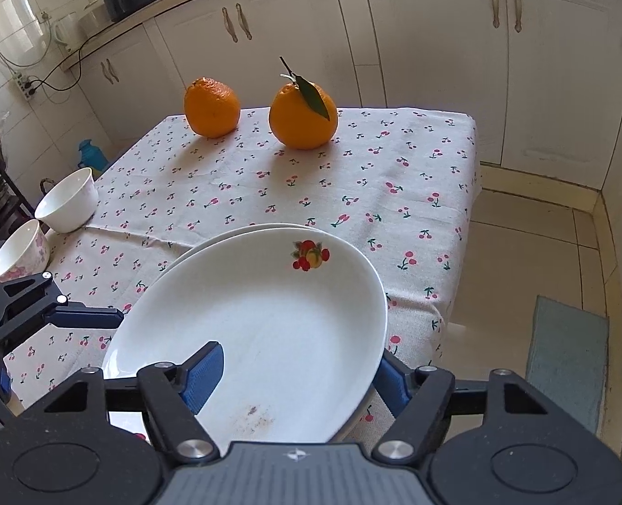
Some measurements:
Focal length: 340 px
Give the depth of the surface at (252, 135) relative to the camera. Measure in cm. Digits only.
45.2
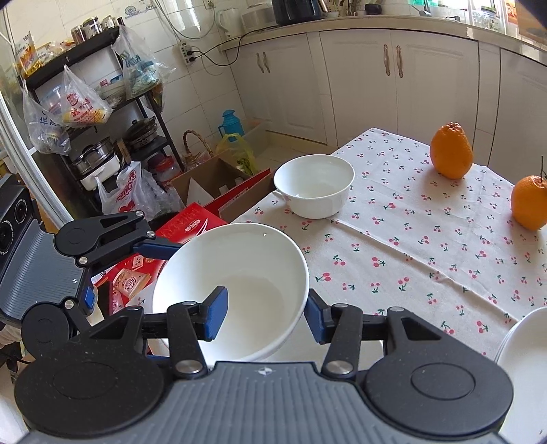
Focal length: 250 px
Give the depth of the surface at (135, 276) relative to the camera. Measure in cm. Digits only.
57.3
